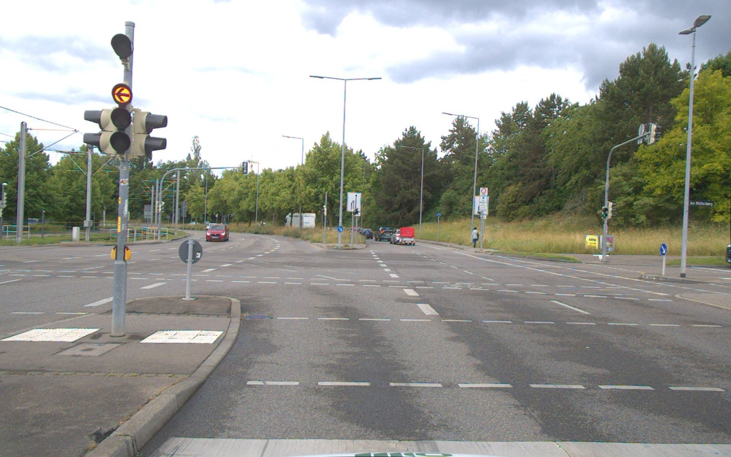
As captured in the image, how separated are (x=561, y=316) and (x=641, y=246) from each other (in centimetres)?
3006

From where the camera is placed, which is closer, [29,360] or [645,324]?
[29,360]

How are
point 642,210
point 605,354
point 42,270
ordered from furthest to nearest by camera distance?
point 642,210
point 42,270
point 605,354

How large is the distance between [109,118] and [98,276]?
10716mm

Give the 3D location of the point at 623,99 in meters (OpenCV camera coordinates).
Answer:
(21.83, -10.36, 53.27)

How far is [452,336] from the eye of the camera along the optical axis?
28.1 feet

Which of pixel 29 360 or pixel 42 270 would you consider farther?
pixel 42 270

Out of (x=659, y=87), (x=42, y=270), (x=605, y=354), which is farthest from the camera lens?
(x=659, y=87)

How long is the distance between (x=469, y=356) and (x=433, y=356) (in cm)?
44

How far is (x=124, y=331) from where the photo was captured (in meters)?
7.92

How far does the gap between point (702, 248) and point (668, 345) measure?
111 ft

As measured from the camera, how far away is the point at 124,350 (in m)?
7.15

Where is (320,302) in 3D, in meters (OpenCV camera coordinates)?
(-1.01, 1.45, 12.10)

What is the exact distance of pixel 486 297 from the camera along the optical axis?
13584 mm

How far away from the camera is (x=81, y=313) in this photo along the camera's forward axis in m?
10.0

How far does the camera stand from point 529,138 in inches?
2751

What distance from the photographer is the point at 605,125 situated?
54544 mm

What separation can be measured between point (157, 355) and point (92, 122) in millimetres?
2972

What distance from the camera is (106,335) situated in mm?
8124

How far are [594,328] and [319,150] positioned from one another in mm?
54427

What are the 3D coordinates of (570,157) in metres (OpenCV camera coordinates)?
(20.50, -6.62, 63.25)

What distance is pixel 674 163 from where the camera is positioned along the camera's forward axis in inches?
1856

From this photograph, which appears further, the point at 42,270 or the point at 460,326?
the point at 42,270
